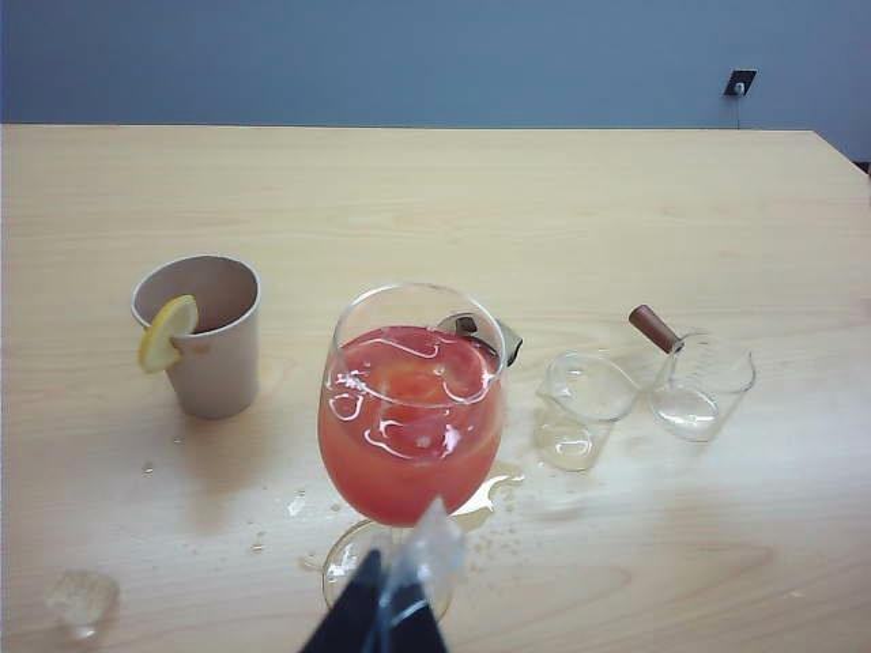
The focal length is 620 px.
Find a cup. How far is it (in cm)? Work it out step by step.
Position in the image: (212, 380)
Opposite edges: (195, 256), (195, 415)
Span in the image = 415 - 256 = 159 px
True span ≈ 10.8 cm
Distance from the camera = focal length · true span / span in the image = 620 · 10.8 / 159 = 42.1 cm
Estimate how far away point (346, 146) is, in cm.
72.4
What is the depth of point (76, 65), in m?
1.63
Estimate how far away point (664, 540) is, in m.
0.41
